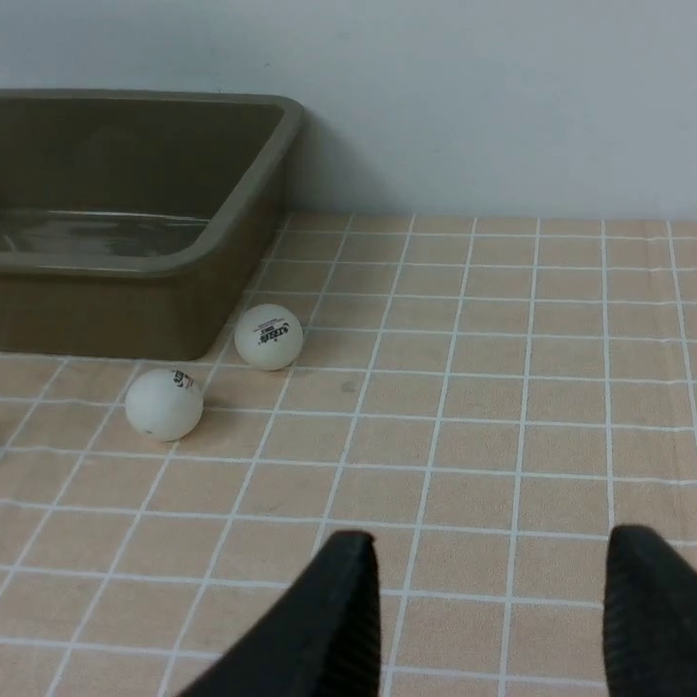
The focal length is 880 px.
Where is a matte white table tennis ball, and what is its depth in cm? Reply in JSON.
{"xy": [269, 337], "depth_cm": 51.1}
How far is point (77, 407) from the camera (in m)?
0.52
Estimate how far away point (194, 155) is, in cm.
64.5
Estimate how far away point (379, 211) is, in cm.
68.1
